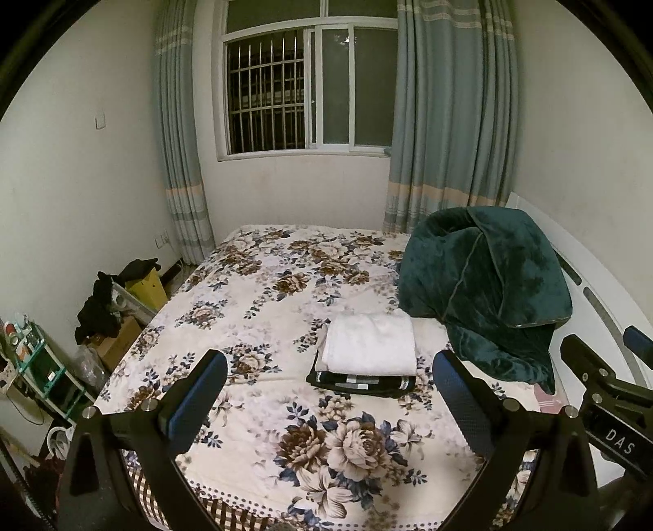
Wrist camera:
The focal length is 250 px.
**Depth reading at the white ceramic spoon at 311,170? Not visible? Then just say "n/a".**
n/a

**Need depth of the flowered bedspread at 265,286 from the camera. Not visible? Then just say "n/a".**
1.15 m

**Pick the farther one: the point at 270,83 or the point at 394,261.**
The point at 270,83

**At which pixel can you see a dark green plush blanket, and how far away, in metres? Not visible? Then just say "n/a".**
486,282, 0.88 m

